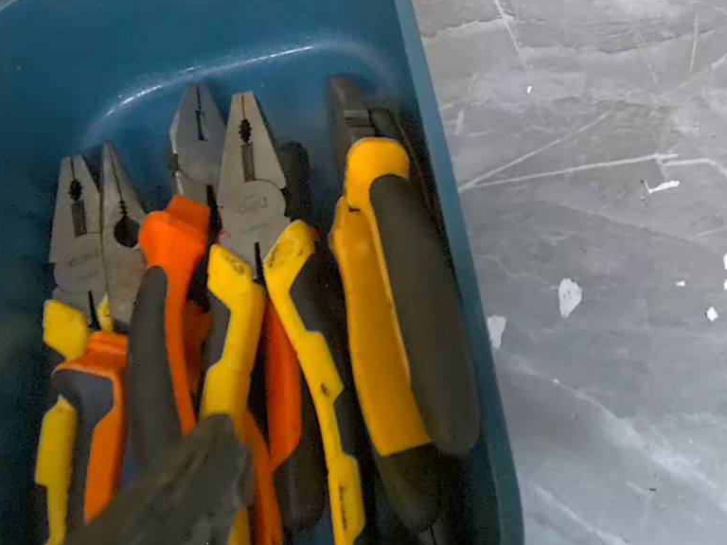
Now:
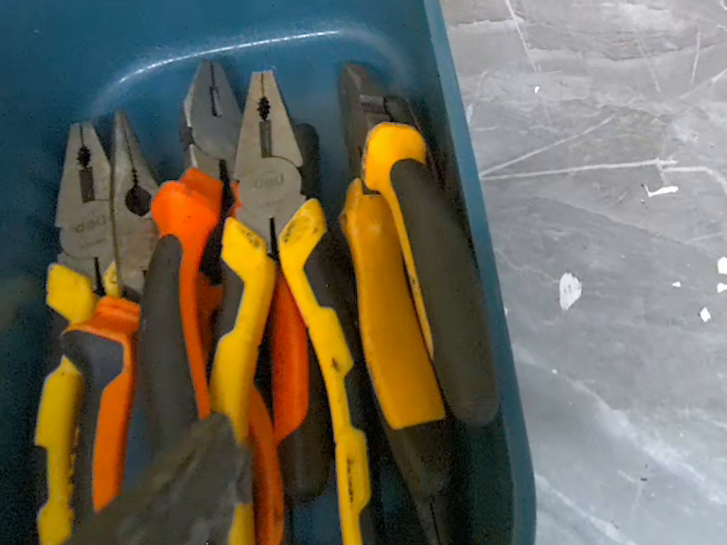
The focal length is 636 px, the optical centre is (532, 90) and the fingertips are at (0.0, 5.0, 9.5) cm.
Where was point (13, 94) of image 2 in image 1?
[0, 131]
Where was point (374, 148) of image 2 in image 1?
[355, 164]
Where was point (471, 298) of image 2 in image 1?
[450, 317]
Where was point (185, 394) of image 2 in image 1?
[174, 428]
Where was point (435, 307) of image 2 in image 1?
[412, 329]
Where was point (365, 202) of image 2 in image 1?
[351, 220]
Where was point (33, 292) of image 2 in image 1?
[30, 330]
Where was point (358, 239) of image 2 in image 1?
[346, 258]
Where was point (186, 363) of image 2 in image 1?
[174, 397]
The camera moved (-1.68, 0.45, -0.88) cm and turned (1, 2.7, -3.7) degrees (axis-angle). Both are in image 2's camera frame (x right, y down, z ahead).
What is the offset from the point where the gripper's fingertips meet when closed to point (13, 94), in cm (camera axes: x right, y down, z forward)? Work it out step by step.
Match in image 1: (0, 131)
Lens distortion: small
Corrected for the turn = (0, 131) rotated by (-1, -2.7, 3.7) degrees = (-56, 107)
Shift in x = -56 - 13 = -69 px
Pixels from centre = -56 - 532 = -588 px
Depth = (focal length * move right - pixels from centre * move ahead) / shift = (636 * (-1.68) - (-588) * (-0.88)) / (-69) = (-1068.48 - 517.44) / (-69) = -1585.92 / (-69) = 23.0 cm
Right of the camera = (x - centre x) * depth / focal length = (13 - 532) * 23.0 / 636 = -18.8 cm
Down from the camera = (y - centre y) * depth / focal length = (94 - 90) * 23.0 / 636 = 0.1 cm
From the fingertips = (right, down, depth) - fingertips = (-18.8, 0.1, 23.0) - (0.0, 5.0, 9.5) = (-18.8, -4.9, 13.5) cm
Between the fingers? no
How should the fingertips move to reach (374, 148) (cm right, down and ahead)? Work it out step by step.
Match in image 1: (355, 164)
Lens distortion: small
Corrected for the turn = (355, 164) rotated by (-1, -2.7, 3.7) degrees = (317, 164)
Shift in x = 317 - 374 = -57 px
Pixels from centre = 317 - 532 = -215 px
Depth = (focal length * move right - pixels from centre * move ahead) / shift = (636 * (-1.68) - (-215) * (-0.88)) / (-57) = (-1068.48 - 189.2) / (-57) = -1257.68 / (-57) = 22.1 cm
Right of the camera = (x - centre x) * depth / focal length = (374 - 532) * 22.1 / 636 = -5.5 cm
Down from the camera = (y - centre y) * depth / focal length = (148 - 90) * 22.1 / 636 = 2.0 cm
From the fingertips = (right, down, depth) - fingertips = (-5.5, 2.0, 22.1) - (0.0, 5.0, 9.5) = (-5.5, -3.0, 12.6) cm
Between the fingers? no
